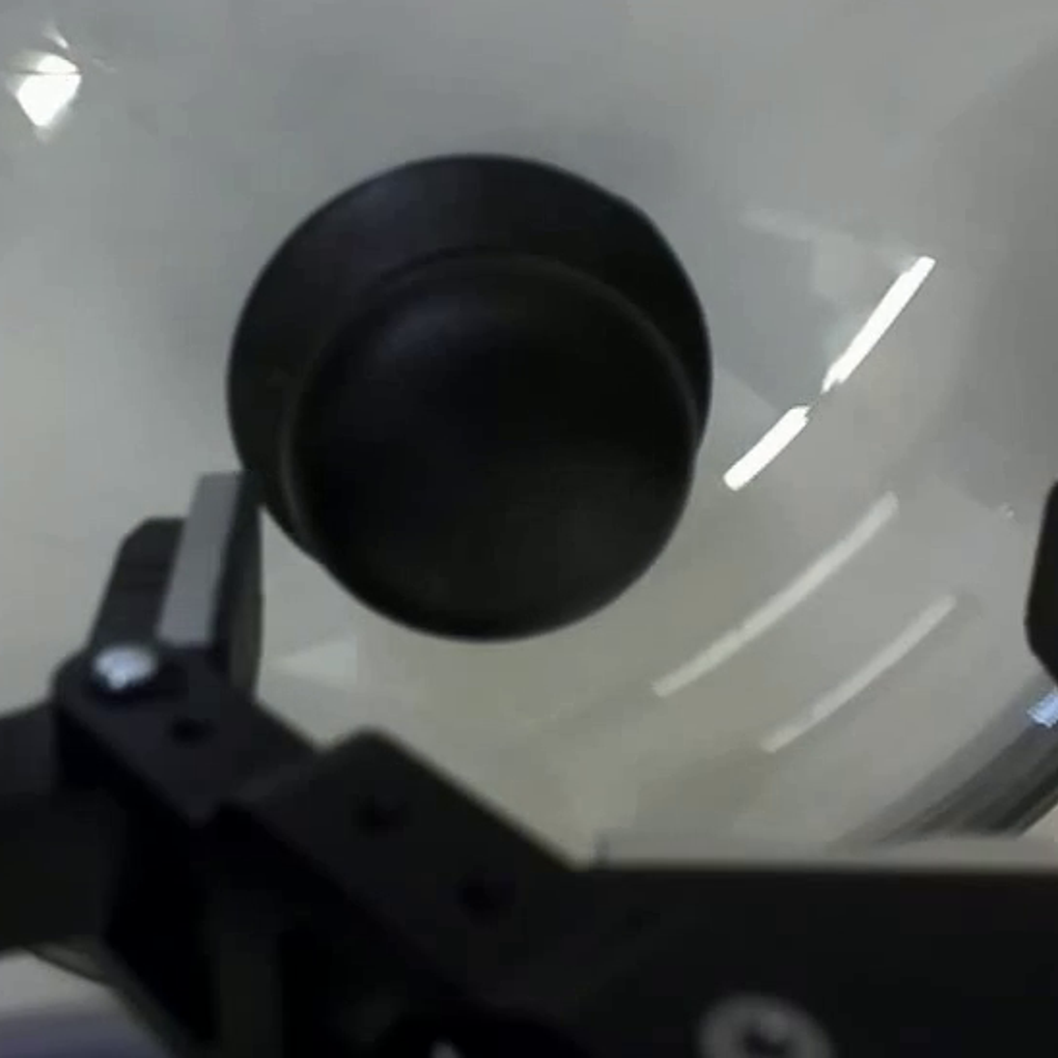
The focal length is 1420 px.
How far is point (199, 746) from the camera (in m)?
0.106
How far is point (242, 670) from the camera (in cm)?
12.8
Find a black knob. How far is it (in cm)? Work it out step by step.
Location: (473, 336)
Endpoints: (415, 626), (518, 160)
Apparent size = √((518 - 415)² + (626 - 160)²) = 477 px
Actual size ≈ 6.0 cm
Depth = focal length · actual size / apparent size = 1420 · 6.0 / 477 = 17.9 cm
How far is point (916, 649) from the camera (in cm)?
24.4
